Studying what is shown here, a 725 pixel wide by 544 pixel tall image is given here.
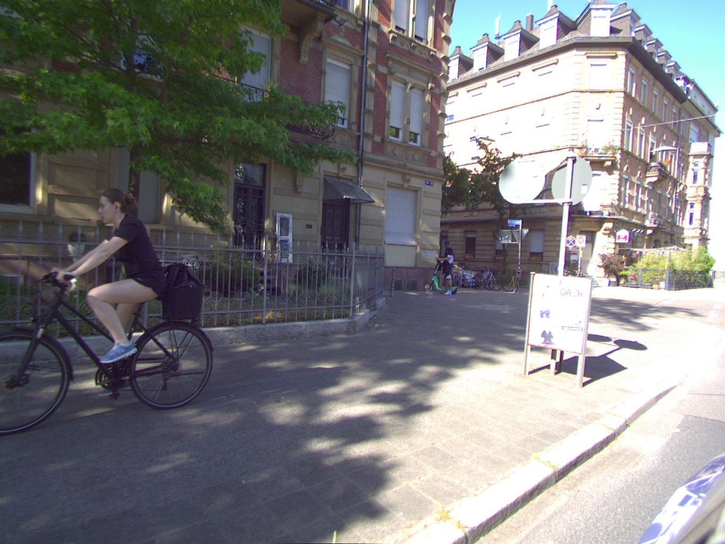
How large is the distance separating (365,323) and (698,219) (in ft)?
155

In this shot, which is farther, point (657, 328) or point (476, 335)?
point (657, 328)

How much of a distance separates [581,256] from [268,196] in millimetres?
25097

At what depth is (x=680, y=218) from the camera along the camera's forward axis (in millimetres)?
42474

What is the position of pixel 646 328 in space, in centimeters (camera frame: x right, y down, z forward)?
(640, 123, 1066)

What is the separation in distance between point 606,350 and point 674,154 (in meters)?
40.0

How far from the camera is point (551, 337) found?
5.71 metres

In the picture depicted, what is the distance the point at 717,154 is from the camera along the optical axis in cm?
4453

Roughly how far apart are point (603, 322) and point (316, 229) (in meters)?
8.02

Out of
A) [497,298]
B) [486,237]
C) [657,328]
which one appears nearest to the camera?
[657,328]

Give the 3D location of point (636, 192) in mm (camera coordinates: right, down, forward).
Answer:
(19444, -5428, 33394)

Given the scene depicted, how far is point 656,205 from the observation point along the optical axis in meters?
36.8

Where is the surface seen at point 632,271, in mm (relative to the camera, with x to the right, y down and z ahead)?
(18367, -19, 32126)

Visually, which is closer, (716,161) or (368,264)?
(368,264)

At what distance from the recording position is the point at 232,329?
19.5 ft

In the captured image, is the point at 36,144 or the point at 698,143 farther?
the point at 698,143

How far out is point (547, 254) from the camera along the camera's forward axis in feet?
106

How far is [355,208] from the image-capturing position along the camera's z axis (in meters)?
15.0

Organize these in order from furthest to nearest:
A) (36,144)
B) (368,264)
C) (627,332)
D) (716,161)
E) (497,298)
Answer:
(716,161) → (497,298) → (627,332) → (368,264) → (36,144)

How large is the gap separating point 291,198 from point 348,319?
277 inches

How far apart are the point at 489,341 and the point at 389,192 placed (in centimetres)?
928

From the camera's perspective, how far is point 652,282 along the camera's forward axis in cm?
2989

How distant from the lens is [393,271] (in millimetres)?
15744
